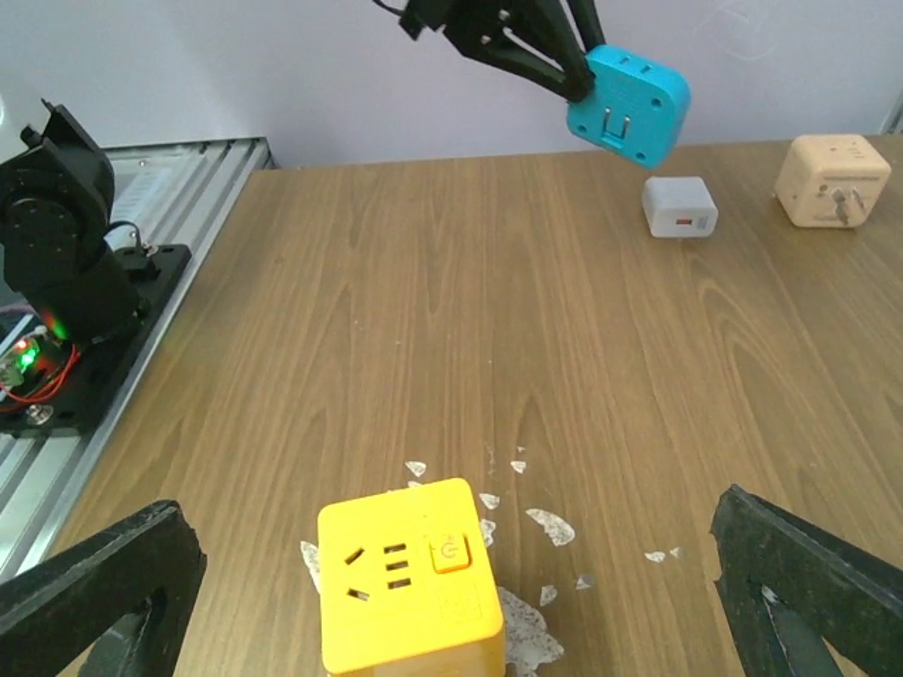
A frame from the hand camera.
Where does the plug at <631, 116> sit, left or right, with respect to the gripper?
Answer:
right
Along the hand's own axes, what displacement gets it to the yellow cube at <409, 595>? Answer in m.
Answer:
0.015 m to the left, then 0.085 m down, then 0.055 m forward
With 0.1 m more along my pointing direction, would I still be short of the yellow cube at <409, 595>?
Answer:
nope
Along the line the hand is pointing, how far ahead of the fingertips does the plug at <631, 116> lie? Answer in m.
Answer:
0.256 m
